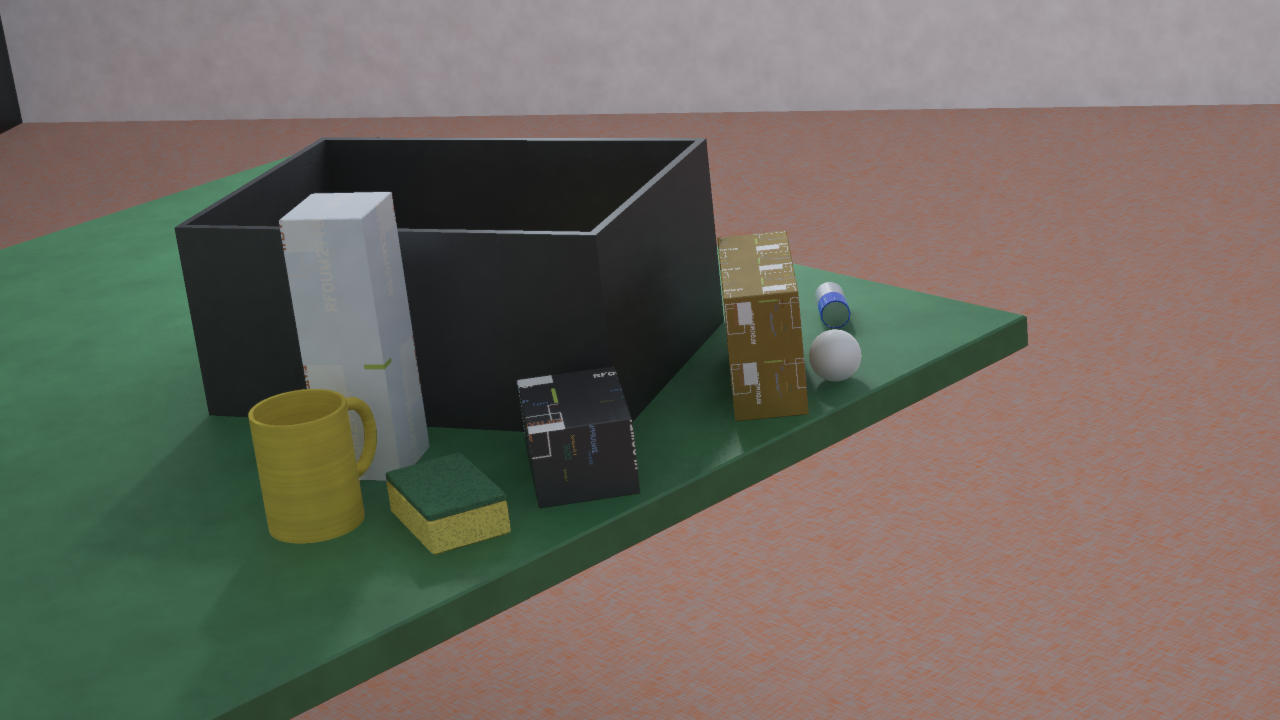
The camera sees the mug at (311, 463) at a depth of 1.70 m.
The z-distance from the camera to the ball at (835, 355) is 1.88 m.
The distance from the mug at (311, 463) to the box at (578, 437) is 0.20 m.
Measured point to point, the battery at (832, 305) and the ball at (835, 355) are 0.14 m apart.
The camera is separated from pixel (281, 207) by 2.07 m.
